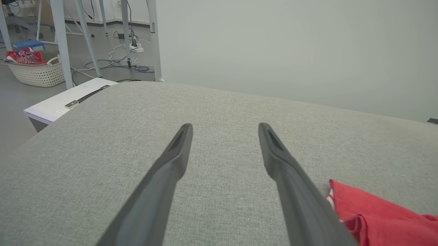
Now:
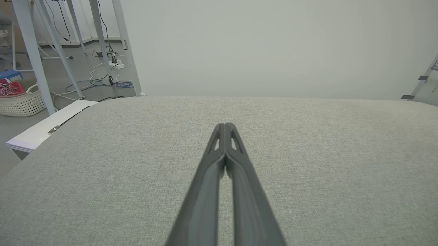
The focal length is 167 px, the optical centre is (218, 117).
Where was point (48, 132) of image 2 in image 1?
[65, 106]
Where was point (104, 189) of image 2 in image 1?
[127, 174]
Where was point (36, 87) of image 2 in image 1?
[57, 60]
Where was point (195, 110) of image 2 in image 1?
[221, 104]
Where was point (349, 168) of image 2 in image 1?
[384, 189]
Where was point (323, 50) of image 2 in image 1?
[357, 60]
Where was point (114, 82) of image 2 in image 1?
[132, 65]
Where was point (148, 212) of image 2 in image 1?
[173, 205]
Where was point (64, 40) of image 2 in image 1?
[89, 17]
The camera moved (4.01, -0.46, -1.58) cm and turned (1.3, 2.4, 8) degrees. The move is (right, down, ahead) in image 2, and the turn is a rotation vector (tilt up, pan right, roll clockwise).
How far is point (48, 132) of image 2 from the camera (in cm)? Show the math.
In image 1: (65, 106)
Lens distortion: too large to triangulate
Depth ~ 59.5 cm
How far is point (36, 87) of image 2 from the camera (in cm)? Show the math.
In image 1: (57, 60)
Lens distortion: too large to triangulate
Depth ~ 97.1 cm
